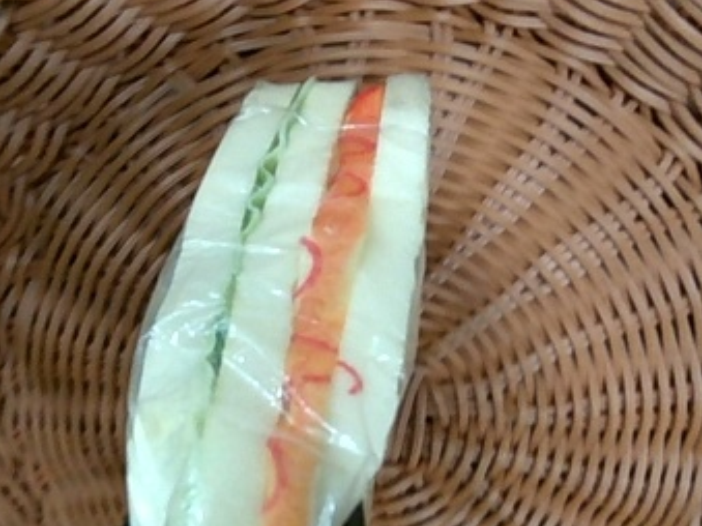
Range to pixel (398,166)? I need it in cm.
roughly 17.5 centimeters
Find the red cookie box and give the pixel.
I'd need a view that shows the red cookie box, and this one doesn't.
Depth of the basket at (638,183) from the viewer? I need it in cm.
roughly 21.9 centimeters
